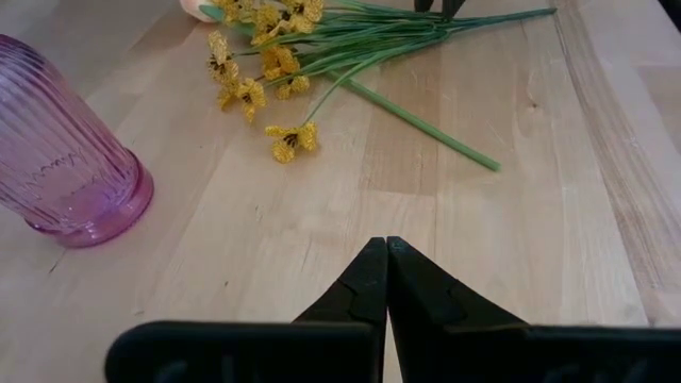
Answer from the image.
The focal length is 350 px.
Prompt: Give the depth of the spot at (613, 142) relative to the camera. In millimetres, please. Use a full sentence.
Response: The spot at (613, 142) appears at a camera distance of 215mm.

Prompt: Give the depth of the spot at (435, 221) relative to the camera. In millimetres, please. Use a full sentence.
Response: The spot at (435, 221) appears at a camera distance of 190mm.

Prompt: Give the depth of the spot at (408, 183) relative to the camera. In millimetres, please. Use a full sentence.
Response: The spot at (408, 183) appears at a camera distance of 207mm.

